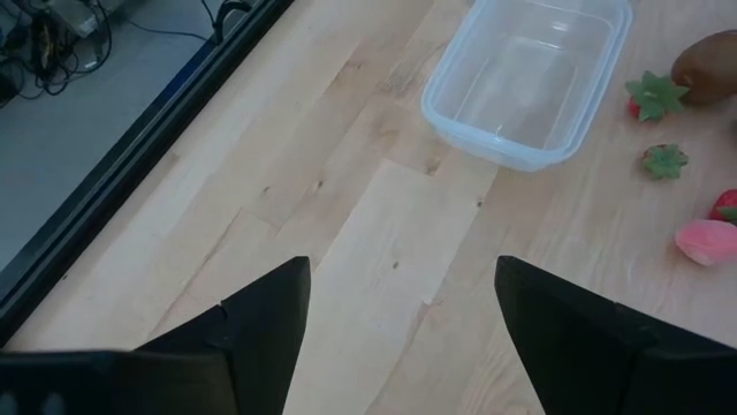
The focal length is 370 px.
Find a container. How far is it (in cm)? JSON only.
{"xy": [515, 88], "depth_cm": 34.5}
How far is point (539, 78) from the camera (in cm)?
34.5
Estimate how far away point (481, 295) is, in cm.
27.6
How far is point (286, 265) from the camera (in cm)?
9.9
